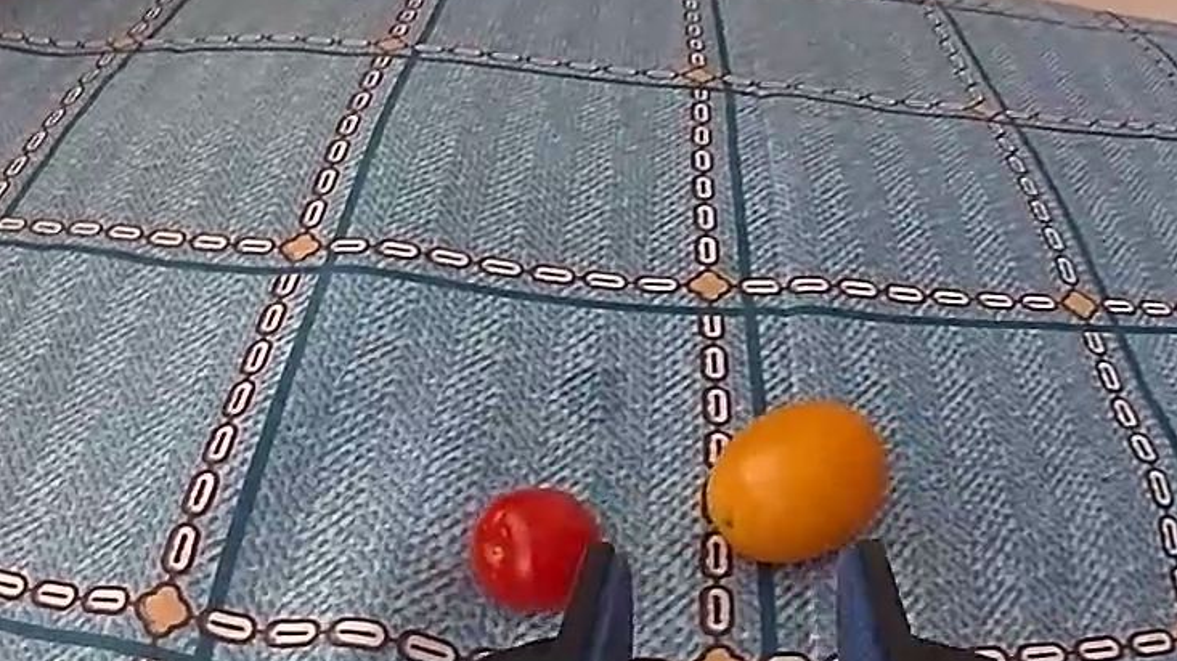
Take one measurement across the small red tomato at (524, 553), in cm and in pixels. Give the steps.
True span ≈ 2.8 cm
Endpoints: (498, 603), (559, 490)
Apparent span = sqrt((559 - 498)^2 + (603 - 490)^2) = 128 px
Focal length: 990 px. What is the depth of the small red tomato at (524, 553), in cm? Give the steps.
Depth = focal length * true span / apparent span = 990 * 2.8 / 128 = 21.7 cm
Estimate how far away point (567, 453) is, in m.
0.249
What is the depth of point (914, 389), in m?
0.285
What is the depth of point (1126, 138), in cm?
41.8
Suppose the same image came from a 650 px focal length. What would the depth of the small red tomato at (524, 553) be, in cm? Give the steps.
Depth = focal length * true span / apparent span = 650 * 2.8 / 128 = 14.2 cm
